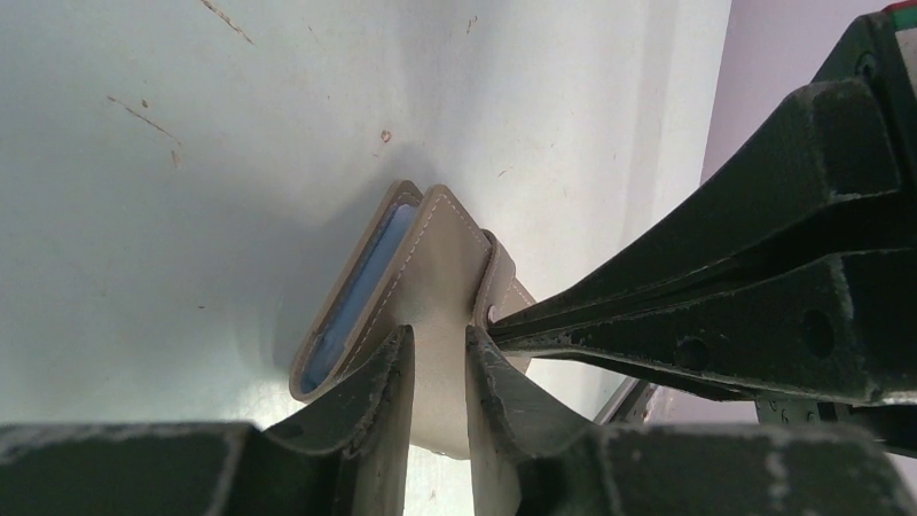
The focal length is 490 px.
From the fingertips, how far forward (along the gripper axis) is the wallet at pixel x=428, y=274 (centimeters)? 1.6 centimeters
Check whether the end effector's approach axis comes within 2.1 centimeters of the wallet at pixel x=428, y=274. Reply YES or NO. YES
